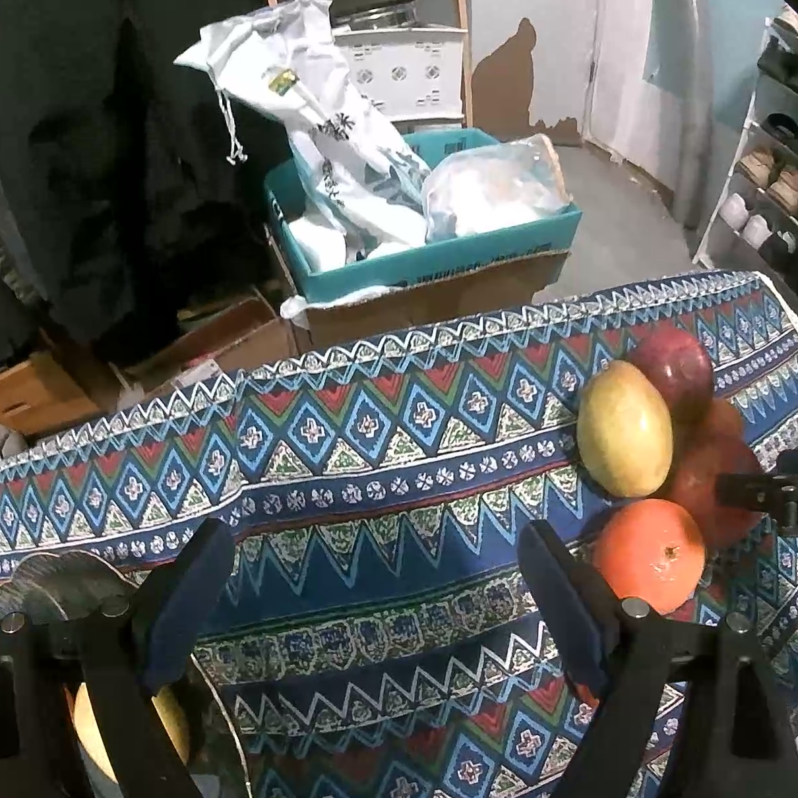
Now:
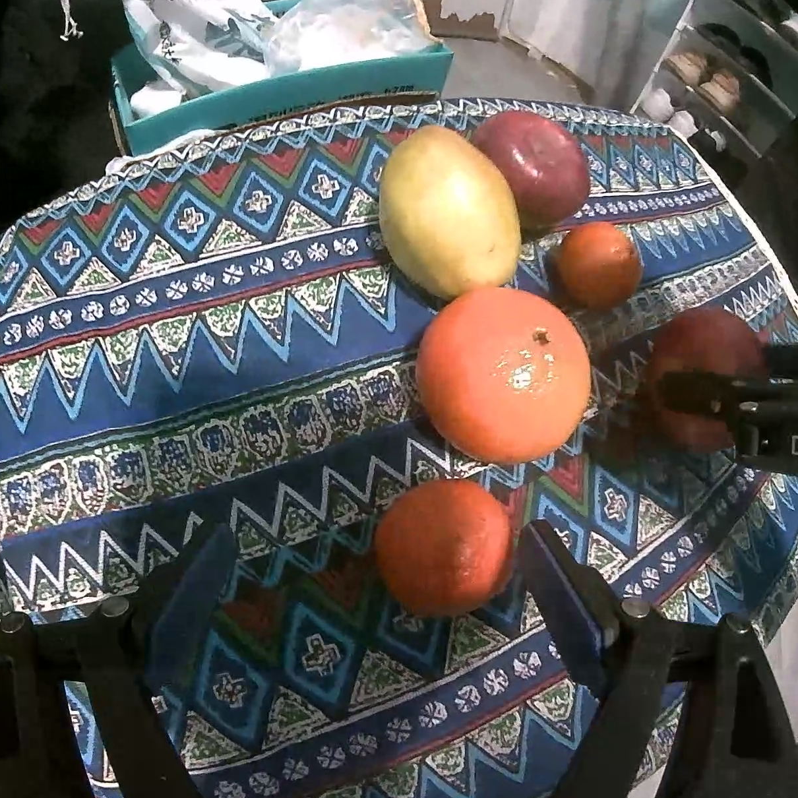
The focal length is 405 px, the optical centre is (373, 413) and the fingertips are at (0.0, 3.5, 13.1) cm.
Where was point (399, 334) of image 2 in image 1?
[585, 520]
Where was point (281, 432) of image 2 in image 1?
[512, 598]
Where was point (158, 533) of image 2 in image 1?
[427, 672]
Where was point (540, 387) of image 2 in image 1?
[680, 572]
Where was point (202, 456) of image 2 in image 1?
[459, 617]
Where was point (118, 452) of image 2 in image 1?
[395, 616]
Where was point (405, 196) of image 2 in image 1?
[608, 428]
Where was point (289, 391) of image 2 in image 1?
[516, 568]
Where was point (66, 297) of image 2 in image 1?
[323, 477]
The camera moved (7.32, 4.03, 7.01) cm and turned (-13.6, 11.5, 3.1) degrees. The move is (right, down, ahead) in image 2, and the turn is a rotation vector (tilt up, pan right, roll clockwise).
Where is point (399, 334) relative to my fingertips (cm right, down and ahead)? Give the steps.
Match in image 1: (585, 520)
Lens distortion: too large to triangulate
Estimated depth ~ 17.8 cm
Right of the camera = (x - centre x) * depth / focal length = (399 - 373) * 17.8 / 405 = 1.1 cm
Down from the camera = (y - centre y) * depth / focal length = (334 - 413) * 17.8 / 405 = -3.5 cm
From the fingertips = (right, down, depth) - fingertips = (1.1, -3.5, 17.8) - (0.0, 3.5, 13.1) = (1.1, -7.0, 4.7) cm
Is that point where the fingertips would close? no
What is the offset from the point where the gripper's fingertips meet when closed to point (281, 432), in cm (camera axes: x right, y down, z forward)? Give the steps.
Match in image 1: (512, 598)
Lens distortion: too large to triangulate
Estimated depth ~ 15.5 cm
Right of the camera = (x - centre x) * depth / focal length = (281 - 373) * 15.5 / 405 = -3.5 cm
Down from the camera = (y - centre y) * depth / focal length = (432 - 413) * 15.5 / 405 = 0.7 cm
From the fingertips = (right, down, depth) - fingertips = (-3.5, 0.7, 15.5) - (0.0, 3.5, 13.1) = (-3.5, -2.8, 2.4) cm
Is that point where the fingertips would close? no
